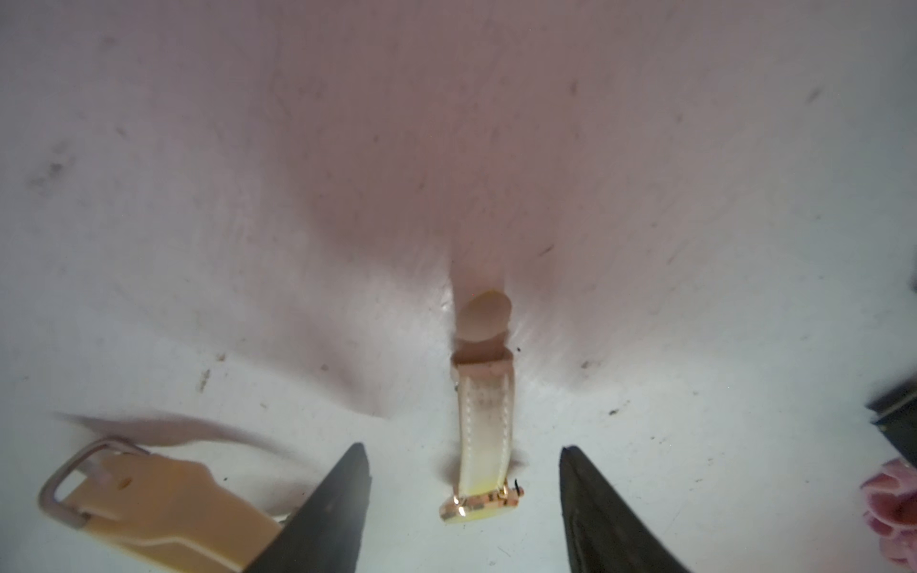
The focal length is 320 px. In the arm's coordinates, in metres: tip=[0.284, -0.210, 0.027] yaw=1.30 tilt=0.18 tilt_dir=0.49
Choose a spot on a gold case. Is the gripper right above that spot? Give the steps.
Gold case: at (478, 506)
Where the gripper would land: (454, 411)
Error right in the image ~ 0.007 m
Error up in the image ~ -0.041 m
Image right, in the arm's axes = (cos(yaw), sin(yaw)) = (cos(1.30), sin(1.30)) = (0.267, 0.964)
Image up, in the arm's axes = (-sin(yaw), cos(yaw)) = (-0.964, 0.267)
Move = error right * image right + error up * image up = 0.007 * (0.267, 0.964) + (-0.041) * (-0.964, 0.267) = (0.041, -0.004) m
New position = tip + move = (0.284, -0.210) + (0.041, -0.004) = (0.325, -0.214) m
Length of the move = sqrt(0.041**2 + (-0.004)**2) = 0.041 m
Lined up (within 0.02 m)? 0.041 >= 0.02, so no
